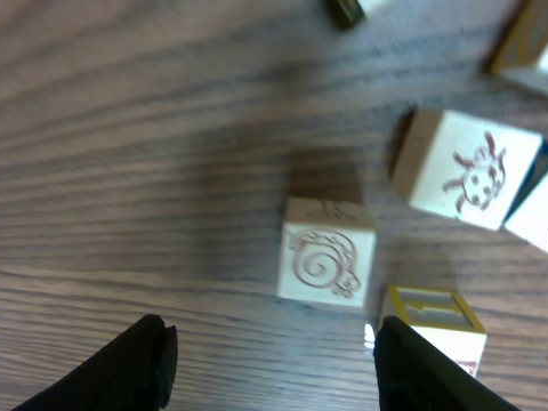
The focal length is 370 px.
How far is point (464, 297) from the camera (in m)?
0.156
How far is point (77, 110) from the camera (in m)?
0.151
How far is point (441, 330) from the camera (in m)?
0.128
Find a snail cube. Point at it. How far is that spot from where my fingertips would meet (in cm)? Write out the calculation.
Where the fingertips would meet: at (259, 337), depth ≈ 9.5 cm
Snail cube: at (329, 232), depth ≈ 12.2 cm
Ahead = object depth - fingertip depth = 12.2 - 9.5 = 2.7 cm
Right of the fingertips ≈ 2.3 cm
Down from the fingertips ≈ -2.5 cm
Total distance = √(ahead² + right² + down²) = √(2.7² + 2.3² + (-2.5)²) = 4.3 cm
